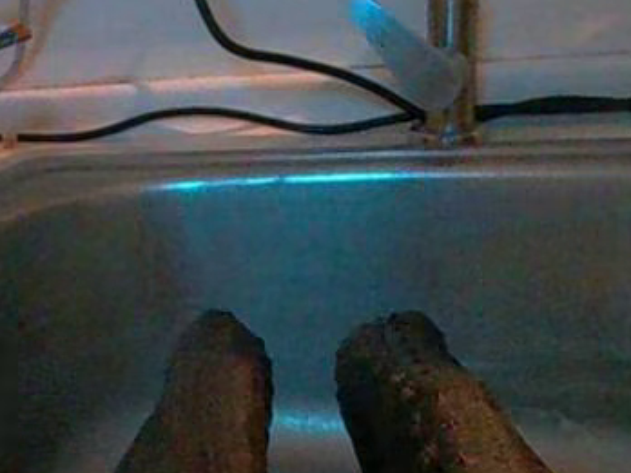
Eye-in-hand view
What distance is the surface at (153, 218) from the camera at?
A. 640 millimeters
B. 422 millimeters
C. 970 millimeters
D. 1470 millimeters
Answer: B
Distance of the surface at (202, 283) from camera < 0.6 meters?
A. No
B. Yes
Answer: B
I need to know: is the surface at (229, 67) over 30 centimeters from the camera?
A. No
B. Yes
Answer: B
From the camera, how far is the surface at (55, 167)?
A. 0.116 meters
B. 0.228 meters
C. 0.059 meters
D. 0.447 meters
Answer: D
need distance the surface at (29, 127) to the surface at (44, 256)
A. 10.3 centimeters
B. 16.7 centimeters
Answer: B
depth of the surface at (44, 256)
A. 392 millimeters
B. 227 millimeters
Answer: A
